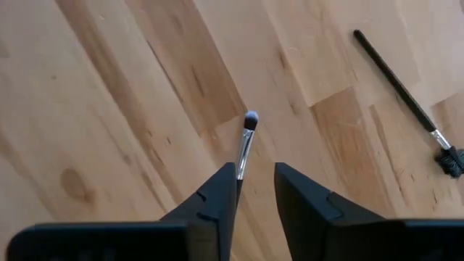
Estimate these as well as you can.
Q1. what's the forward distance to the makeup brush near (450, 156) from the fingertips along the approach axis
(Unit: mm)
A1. 76

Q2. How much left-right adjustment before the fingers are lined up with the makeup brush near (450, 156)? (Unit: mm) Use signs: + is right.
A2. 165

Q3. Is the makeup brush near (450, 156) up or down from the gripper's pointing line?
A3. down

